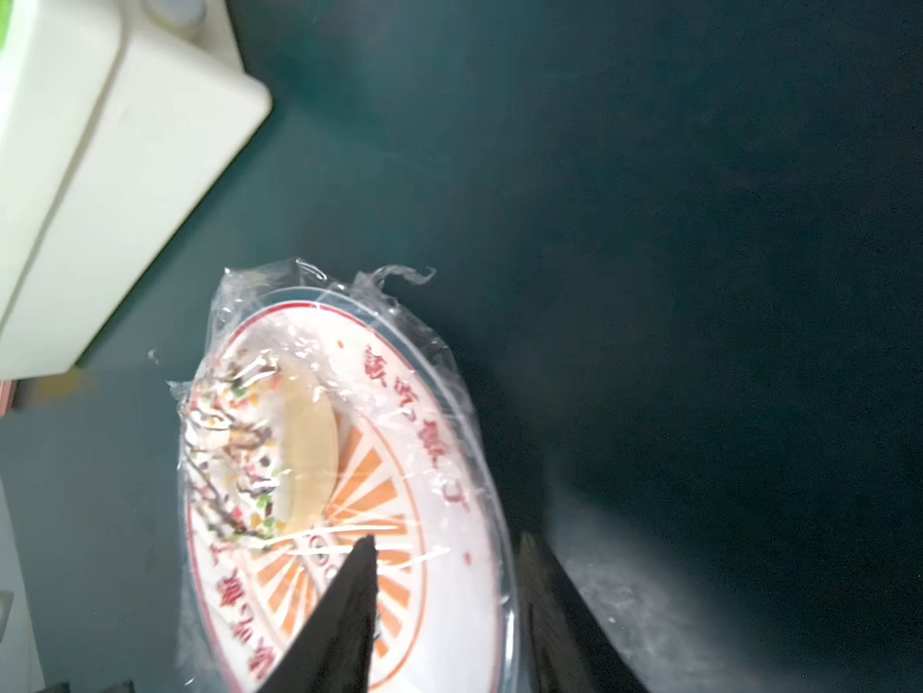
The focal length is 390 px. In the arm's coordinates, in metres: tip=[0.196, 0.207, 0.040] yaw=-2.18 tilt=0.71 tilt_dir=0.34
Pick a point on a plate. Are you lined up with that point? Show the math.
Plate: pixel (441, 480)
Spot straight below the gripper: (486, 535)
Error right in the picture ≈ -0.015 m
Error up in the picture ≈ 0.011 m
Picture right, in the arm's axes = (cos(yaw), sin(yaw)) = (cos(-2.18), sin(-2.18)) = (-0.572, -0.820)
Picture up, in the arm's axes = (-sin(yaw), cos(yaw)) = (0.820, -0.572)
Move = error right · picture right + error up · picture up = -0.015 · (-0.572, -0.820) + 0.011 · (0.820, -0.572) = (0.018, 0.006) m
Goal = tip + move = (0.196, 0.207) + (0.018, 0.006) = (0.214, 0.213) m
Distance to move = √(0.018² + 0.006²) = 0.019 m
Lined up (within 0.02 m)? 0.019 < 0.02, so yes
